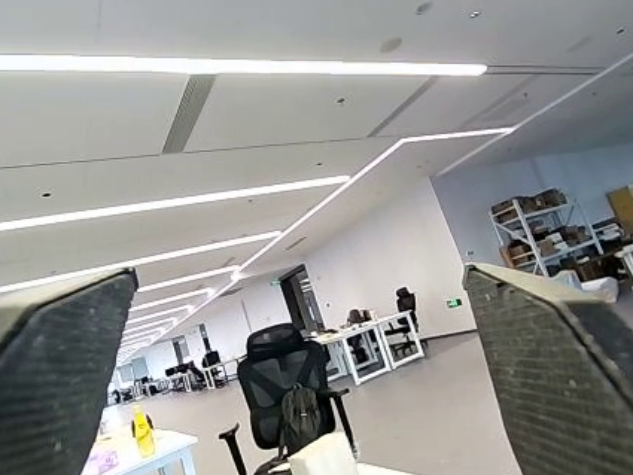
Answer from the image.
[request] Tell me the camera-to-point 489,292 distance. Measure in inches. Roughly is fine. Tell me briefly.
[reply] Roughly 4 in from the viewpoint.
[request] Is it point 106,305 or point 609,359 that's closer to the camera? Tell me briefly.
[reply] Point 609,359, it seems.
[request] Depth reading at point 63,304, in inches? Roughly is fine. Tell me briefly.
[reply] Estimated at 3 in.
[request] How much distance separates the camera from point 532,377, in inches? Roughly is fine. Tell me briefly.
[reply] About 3 in.
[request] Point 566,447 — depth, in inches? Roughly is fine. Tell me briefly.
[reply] Point 566,447 sits about 3 in away.
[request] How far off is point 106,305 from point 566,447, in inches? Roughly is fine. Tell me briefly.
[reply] Around 3 in, point to point.
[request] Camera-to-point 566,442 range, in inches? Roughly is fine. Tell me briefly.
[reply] Estimated at 3 in.
